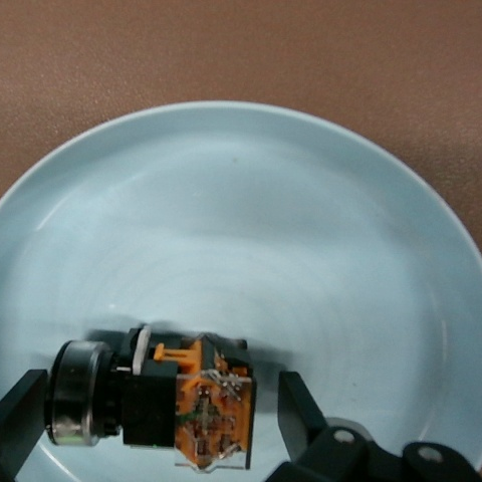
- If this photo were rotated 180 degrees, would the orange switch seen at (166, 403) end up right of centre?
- yes
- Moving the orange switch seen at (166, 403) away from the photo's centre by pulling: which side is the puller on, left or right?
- left
